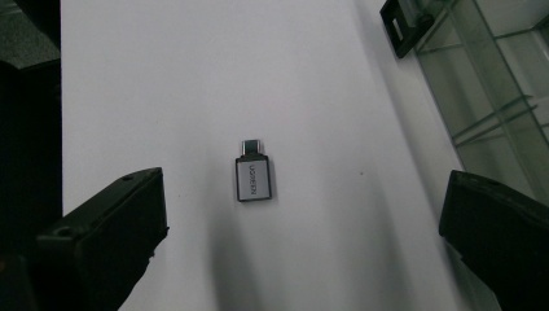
Would the small grey USB adapter go between two walls 3.4 centimetres apart?
1) No
2) Yes
2) Yes
